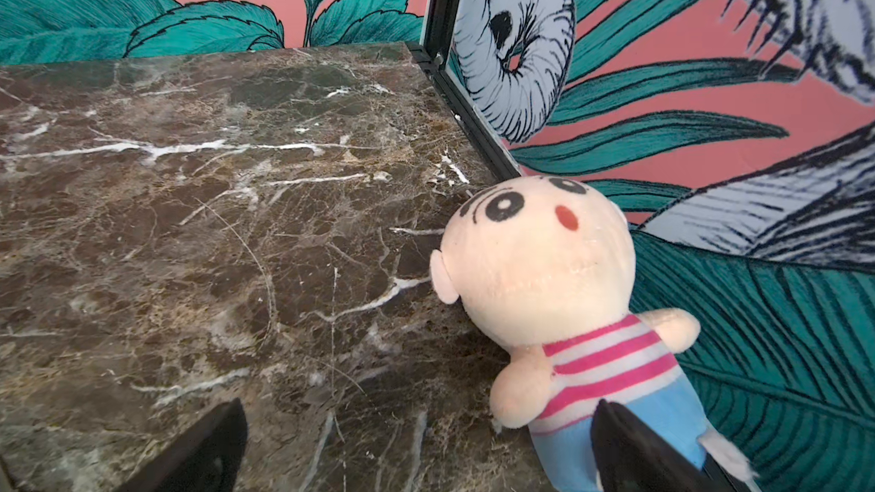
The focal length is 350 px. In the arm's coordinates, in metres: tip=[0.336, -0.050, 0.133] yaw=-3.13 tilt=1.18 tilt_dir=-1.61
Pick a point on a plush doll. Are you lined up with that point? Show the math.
Plush doll: at (535, 254)
Spot straight below the gripper: (384, 481)
Gap right in the picture ≈ 0.067 m
Gap up in the picture ≈ 0.079 m
Picture right, in the arm's axes = (cos(yaw), sin(yaw)) = (cos(-3.13), sin(-3.13)) = (-1.000, -0.012)
Picture up, in the arm's axes = (-sin(yaw), cos(yaw)) = (0.012, -1.000)
Move = gap right · picture right + gap up · picture up = 0.067 · (-1.000, -0.012) + 0.079 · (0.012, -1.000) = (-0.066, -0.080) m
New position = tip + move = (0.336, -0.050) + (-0.066, -0.080) = (0.270, -0.130) m
Distance to move = √((-0.066)² + (-0.080)²) = 0.104 m
Lined up (within 0.02 m)? 0.104 ≥ 0.02, so no
